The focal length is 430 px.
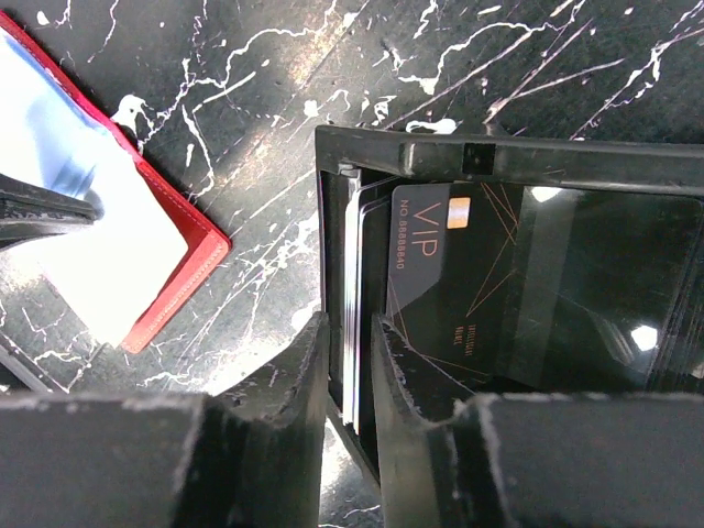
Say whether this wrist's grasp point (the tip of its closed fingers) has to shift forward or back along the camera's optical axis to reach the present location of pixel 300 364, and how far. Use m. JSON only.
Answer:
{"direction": "back", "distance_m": 0.052}

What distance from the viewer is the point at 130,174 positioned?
0.676 feet

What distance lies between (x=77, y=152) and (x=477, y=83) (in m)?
0.186

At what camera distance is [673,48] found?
14.2 cm

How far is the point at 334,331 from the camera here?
0.466ft

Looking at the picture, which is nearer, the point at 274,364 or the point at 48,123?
the point at 274,364

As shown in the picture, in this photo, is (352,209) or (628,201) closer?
(352,209)

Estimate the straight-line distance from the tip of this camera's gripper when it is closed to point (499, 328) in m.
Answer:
0.069

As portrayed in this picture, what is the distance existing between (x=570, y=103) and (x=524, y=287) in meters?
0.071

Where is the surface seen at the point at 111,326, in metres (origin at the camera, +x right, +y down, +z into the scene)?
(-0.133, 0.031, 0.232)

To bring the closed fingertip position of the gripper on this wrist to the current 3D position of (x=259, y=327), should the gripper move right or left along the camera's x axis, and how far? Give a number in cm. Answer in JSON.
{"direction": "left", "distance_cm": 4.9}

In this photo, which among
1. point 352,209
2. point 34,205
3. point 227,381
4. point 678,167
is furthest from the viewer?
point 227,381

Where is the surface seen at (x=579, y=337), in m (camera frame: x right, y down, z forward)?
(0.088, 0.027, 0.170)

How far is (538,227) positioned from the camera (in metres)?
0.166

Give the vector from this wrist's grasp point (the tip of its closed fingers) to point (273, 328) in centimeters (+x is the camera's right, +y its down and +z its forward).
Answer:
(-4.1, 1.2, 7.5)

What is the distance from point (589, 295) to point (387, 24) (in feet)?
0.420

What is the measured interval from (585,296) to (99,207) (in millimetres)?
231

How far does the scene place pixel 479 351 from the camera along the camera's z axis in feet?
0.570

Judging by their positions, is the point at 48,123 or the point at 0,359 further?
the point at 0,359

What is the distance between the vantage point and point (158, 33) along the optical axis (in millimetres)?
185

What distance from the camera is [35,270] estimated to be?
0.256 meters

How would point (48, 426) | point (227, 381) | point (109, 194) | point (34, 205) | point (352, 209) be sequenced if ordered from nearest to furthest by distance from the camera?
point (48, 426) < point (352, 209) < point (34, 205) < point (109, 194) < point (227, 381)

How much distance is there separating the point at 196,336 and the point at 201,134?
11.0 cm

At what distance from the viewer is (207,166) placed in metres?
0.202

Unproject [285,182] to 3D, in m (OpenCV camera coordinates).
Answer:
(-0.032, -0.039, 0.194)

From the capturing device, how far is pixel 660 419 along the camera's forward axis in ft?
0.109

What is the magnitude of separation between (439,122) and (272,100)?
0.071 meters
